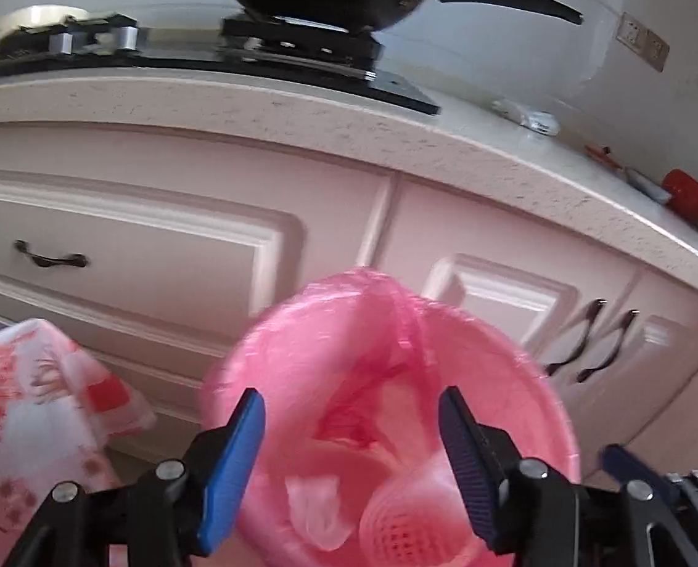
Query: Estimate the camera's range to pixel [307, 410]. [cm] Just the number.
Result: 34.0
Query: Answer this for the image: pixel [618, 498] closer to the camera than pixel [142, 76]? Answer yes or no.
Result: yes
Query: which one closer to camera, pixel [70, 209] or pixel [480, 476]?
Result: pixel [480, 476]
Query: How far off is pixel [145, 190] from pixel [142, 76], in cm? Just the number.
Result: 11.4
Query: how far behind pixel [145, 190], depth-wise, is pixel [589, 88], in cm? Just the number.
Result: 39.1
